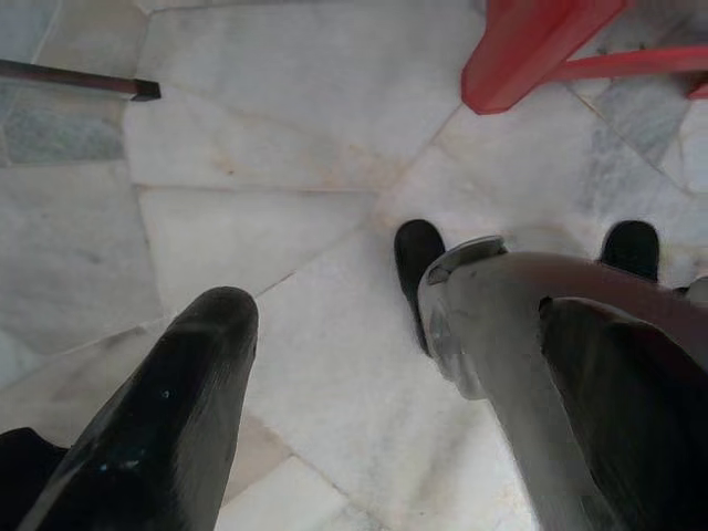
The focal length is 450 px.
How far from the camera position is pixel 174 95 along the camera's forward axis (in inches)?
24.24

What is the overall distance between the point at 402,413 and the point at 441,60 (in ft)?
1.609

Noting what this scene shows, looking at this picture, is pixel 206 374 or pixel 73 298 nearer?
pixel 206 374

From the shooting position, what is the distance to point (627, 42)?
585 millimetres

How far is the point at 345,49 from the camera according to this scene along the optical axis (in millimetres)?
601

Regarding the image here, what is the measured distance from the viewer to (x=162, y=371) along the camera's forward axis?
0.064 m

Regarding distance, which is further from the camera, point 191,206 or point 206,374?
point 191,206

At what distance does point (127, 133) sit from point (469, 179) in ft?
1.570

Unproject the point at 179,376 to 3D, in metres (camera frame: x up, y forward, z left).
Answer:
(-0.016, 0.064, 0.026)

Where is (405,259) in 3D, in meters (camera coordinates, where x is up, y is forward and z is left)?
(0.005, 0.605, -0.060)

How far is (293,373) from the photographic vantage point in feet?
2.115

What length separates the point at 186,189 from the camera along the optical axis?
2.059 feet

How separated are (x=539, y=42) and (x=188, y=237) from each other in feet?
1.617

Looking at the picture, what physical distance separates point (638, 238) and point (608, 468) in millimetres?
627

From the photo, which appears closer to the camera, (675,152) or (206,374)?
(206,374)

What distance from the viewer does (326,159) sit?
617mm

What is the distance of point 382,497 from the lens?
658mm

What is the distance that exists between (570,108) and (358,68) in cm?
28.8

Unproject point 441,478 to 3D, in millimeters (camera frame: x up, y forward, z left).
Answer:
(-314, 652, -118)

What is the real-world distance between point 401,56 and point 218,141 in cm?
27.3

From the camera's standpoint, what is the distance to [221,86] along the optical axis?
2.008 feet
